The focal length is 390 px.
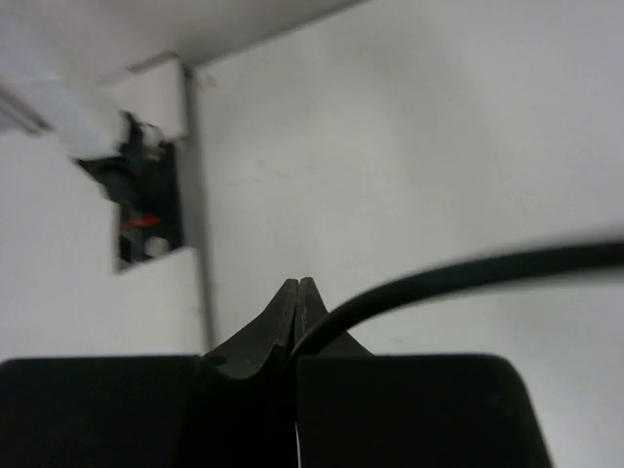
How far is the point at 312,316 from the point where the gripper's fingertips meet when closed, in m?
0.046

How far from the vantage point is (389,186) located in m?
0.474

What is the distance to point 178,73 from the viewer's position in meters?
0.666

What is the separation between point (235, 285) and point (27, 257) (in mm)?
377

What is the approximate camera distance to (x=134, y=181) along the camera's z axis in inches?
19.12

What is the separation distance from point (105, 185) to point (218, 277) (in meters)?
0.180

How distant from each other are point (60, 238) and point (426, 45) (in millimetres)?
622

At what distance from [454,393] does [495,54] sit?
58.3cm

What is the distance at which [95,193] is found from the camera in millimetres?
613

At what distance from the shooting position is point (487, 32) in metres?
0.521

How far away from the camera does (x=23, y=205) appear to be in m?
0.658

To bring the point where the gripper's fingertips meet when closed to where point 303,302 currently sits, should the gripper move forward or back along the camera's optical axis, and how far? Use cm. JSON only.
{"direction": "back", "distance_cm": 3.6}

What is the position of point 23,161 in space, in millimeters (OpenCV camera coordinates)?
(-538, -140, 706)

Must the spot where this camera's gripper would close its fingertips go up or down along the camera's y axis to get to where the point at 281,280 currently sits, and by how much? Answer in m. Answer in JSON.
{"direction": "down", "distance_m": 0.033}

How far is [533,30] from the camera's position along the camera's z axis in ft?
1.642

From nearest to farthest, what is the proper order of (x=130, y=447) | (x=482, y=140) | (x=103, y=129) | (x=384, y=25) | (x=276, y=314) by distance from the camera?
(x=130, y=447) → (x=276, y=314) → (x=103, y=129) → (x=482, y=140) → (x=384, y=25)

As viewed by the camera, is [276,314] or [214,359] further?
[276,314]

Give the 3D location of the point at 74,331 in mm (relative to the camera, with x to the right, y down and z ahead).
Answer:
(-326, 128, 519)

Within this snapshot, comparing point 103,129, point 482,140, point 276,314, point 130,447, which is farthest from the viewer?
point 482,140

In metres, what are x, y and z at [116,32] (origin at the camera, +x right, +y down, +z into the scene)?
(-0.335, -0.347, 0.647)

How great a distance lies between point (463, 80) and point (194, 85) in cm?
43.2

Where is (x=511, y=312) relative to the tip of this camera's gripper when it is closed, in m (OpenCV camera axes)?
(0.202, 0.056, 0.232)

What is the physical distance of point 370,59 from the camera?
0.561 m

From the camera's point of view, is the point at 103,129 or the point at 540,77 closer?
the point at 103,129

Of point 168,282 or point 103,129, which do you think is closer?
point 103,129

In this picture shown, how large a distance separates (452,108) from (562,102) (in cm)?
12.3

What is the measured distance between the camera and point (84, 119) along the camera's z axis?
39.5 cm
